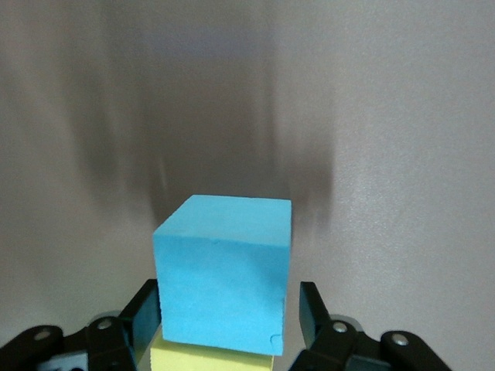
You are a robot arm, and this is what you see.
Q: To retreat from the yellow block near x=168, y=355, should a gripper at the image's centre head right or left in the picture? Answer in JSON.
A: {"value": "right"}
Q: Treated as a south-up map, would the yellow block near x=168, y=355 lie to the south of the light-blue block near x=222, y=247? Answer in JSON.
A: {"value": "no"}
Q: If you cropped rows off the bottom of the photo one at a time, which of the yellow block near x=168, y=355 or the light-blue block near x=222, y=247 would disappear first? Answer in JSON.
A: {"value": "the yellow block"}
